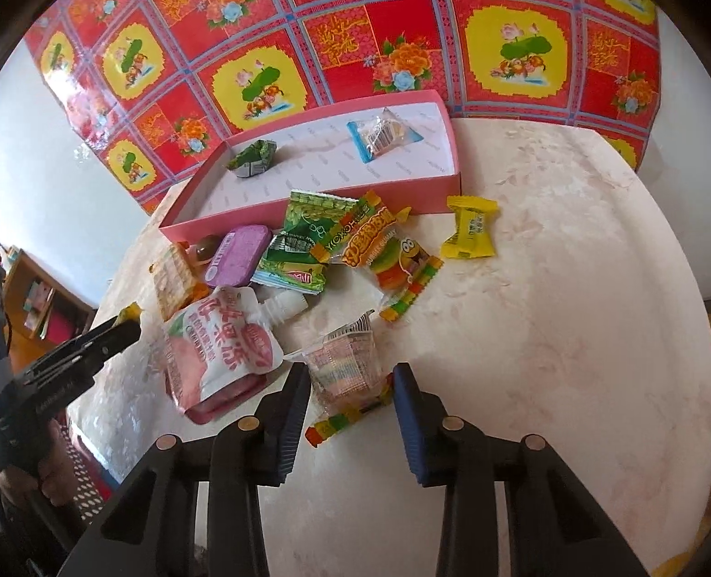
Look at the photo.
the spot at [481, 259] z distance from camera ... 15.3 centimetres
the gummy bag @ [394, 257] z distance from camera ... 14.5 centimetres
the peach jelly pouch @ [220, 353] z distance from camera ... 12.8 centimetres
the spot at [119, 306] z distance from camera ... 24.0 centimetres
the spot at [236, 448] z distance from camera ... 6.2 centimetres
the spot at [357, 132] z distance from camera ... 23.4 centimetres
